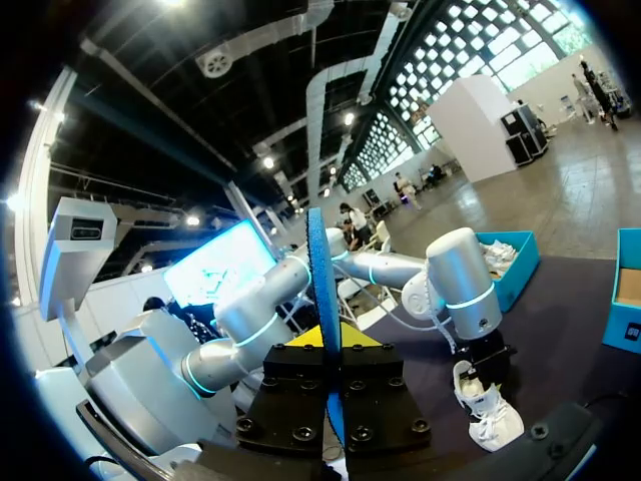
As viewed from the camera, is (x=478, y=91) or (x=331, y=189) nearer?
(x=478, y=91)

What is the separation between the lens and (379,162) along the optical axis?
7594 mm

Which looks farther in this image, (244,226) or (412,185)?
(412,185)

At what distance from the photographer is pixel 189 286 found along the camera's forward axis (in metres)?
1.561

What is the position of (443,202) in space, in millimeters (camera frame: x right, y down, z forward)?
(3060, -1228, 5319)

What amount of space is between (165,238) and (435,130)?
9167mm

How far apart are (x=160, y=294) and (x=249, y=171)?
5008mm

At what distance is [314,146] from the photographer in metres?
6.777

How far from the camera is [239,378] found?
0.374 meters

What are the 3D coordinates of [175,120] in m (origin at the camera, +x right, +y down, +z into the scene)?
(-3.519, -2.782, 3.037)

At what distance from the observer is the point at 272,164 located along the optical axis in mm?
6639

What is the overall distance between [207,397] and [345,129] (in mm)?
8294

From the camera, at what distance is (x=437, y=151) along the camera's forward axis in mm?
6091

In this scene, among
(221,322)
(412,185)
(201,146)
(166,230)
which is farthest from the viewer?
(412,185)

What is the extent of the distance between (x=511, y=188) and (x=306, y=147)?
639.3 centimetres

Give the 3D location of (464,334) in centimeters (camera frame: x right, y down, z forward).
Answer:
(22.4, 15.2, 29.2)

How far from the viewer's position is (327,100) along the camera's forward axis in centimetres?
536.7

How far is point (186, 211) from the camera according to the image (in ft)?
17.289

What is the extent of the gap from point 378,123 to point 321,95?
9.559ft

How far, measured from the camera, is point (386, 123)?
22.132ft

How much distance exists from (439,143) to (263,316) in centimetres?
743.1

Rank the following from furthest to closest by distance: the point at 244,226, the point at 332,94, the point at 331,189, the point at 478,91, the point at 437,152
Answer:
the point at 331,189, the point at 437,152, the point at 332,94, the point at 478,91, the point at 244,226

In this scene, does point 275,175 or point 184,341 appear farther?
point 275,175
